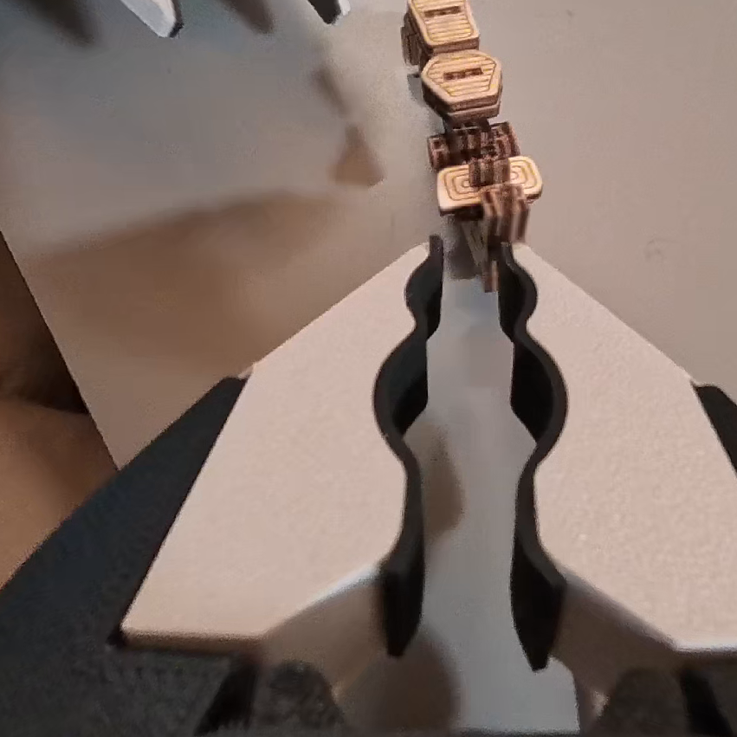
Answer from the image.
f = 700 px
Seen from the camera, which is farther off, the spot at <294, 202> or the model at <462, 89>? Reply in plain English. Between the spot at <294, 202> and the model at <462, 89>, the one lying at greater depth is the spot at <294, 202>.
I need to know which of the spot at <514, 255> and the spot at <646, 261> is farther from the camera. Reply in plain English. In terms of distance to the camera, between the spot at <514, 255> and the spot at <646, 261> the larger belongs to the spot at <646, 261>.
depth from camera for the spot at <709, 442>
Reply in plain English. The camera sees the spot at <709, 442> at a depth of 8.0 centimetres.
